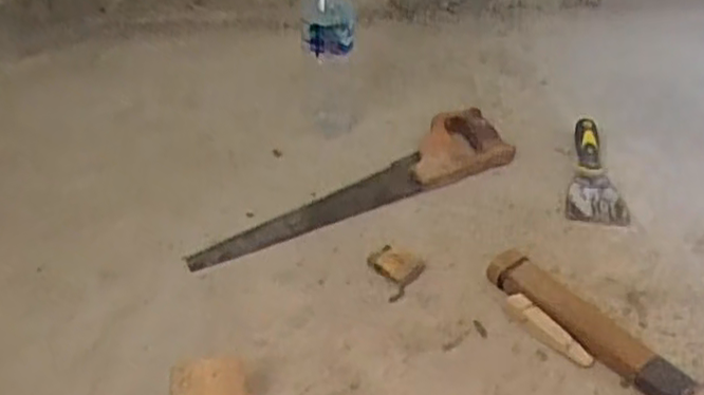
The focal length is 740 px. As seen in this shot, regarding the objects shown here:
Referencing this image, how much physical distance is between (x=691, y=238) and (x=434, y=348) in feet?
1.145

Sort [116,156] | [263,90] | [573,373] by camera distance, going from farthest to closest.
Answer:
[263,90] > [116,156] > [573,373]

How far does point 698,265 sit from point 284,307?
17.52 inches

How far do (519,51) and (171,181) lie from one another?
606 millimetres

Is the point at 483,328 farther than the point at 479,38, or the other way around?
the point at 479,38

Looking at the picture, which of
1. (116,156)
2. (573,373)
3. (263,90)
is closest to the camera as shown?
(573,373)

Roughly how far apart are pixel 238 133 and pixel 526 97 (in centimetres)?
42.1

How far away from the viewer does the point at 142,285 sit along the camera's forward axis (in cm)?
74.4

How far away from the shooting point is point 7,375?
64.9cm

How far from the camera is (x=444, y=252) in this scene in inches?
31.57

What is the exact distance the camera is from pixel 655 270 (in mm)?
785

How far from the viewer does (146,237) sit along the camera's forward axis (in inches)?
31.49

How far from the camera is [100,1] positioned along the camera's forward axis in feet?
3.756

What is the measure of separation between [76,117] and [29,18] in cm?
34.9

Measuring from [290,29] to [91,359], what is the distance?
0.707 m

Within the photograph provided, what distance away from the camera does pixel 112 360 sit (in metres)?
0.669

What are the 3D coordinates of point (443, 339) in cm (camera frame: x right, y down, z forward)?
(8.6, 13.4, 69.8)

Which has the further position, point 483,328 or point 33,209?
point 33,209

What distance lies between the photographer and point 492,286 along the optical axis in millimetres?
754

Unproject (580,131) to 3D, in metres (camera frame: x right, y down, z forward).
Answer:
(0.288, -0.083, 0.931)

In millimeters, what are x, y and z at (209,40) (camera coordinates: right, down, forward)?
(-222, -246, 1157)

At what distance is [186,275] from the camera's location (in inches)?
29.68

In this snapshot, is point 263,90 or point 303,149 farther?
point 263,90
